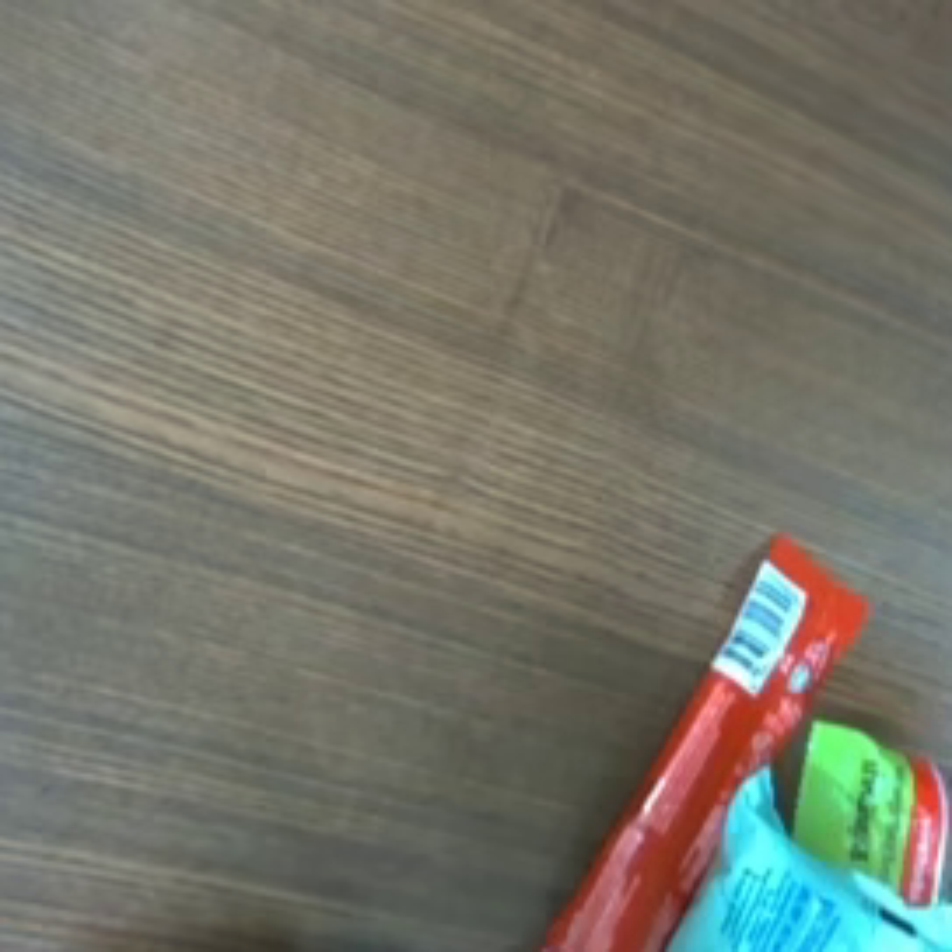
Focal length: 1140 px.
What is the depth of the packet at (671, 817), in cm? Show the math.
True size ≈ 2.4 cm
Endpoints: (635, 797), (717, 844)
Apparent size = √((717 - 635)² + (844 - 797)²) = 95 px
Distance from the camera = focal length · true size / apparent size = 1140 · 2.4 / 95 = 28.8 cm
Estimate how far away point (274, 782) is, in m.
0.262
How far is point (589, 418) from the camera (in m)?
0.292
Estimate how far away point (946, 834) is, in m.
0.316
